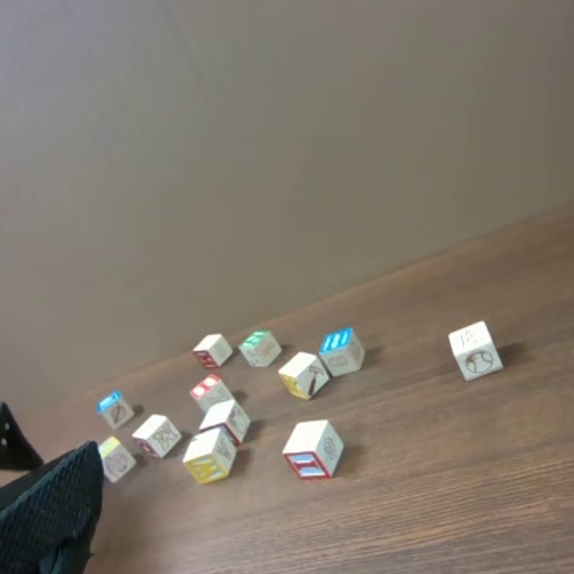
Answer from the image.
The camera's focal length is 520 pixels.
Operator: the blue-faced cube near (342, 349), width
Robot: 3.5 cm
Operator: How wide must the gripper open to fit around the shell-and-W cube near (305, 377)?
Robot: 3.8 cm
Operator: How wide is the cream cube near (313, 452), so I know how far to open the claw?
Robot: 3.8 cm
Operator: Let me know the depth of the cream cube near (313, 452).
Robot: 36.5 cm
